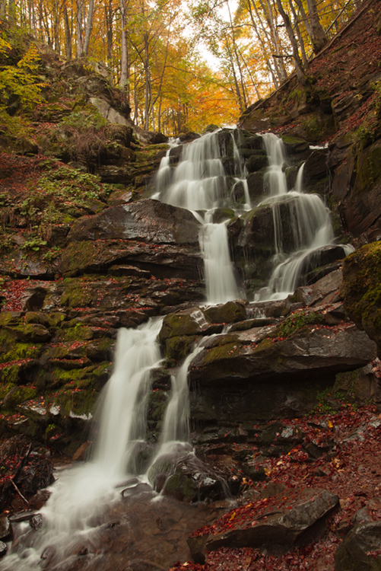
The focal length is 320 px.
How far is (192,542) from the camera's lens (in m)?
3.75

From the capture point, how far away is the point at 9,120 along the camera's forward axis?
12945mm

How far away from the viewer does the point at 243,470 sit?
4789mm

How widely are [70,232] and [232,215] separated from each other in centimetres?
590

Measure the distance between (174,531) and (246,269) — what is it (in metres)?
7.49

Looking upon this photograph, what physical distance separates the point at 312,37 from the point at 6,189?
1772cm

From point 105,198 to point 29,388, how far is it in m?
9.13

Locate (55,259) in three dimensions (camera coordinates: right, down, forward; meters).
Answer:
(-4.61, -0.90, 10.84)

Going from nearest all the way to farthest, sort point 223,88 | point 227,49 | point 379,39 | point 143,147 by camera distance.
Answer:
point 379,39 → point 143,147 → point 227,49 → point 223,88

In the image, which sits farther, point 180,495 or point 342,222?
point 342,222

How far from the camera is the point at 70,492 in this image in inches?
211

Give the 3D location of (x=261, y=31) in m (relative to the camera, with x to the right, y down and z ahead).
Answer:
(5.38, -19.29, 24.08)

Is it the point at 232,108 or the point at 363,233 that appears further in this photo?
the point at 232,108

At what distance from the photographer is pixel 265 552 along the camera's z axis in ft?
10.1

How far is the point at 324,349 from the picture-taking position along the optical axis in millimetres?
4988

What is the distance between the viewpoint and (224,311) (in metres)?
7.55

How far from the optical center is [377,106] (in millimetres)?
8234

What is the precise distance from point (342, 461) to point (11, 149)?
1641 centimetres

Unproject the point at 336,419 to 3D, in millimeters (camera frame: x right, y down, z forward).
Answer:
(2146, 1973, 4652)

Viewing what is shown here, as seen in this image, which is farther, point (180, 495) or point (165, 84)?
point (165, 84)

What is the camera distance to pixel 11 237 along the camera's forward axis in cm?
1100

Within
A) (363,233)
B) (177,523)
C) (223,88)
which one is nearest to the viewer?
(177,523)

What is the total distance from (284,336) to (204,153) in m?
12.5
